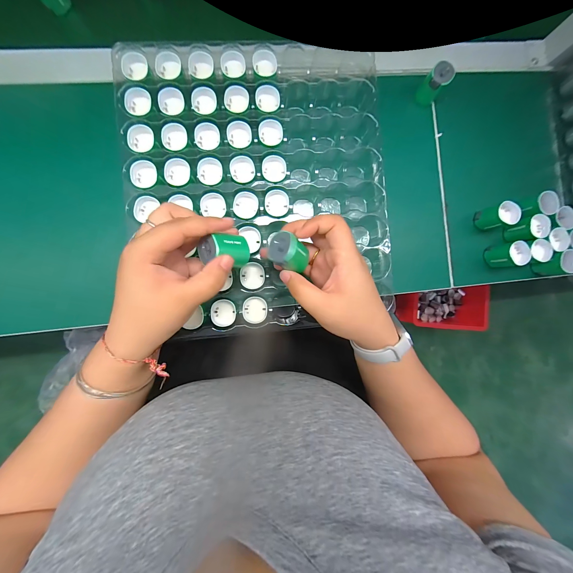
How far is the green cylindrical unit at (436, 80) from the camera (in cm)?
31.2
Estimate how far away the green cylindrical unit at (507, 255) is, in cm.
32.0
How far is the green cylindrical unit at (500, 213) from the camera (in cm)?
31.7
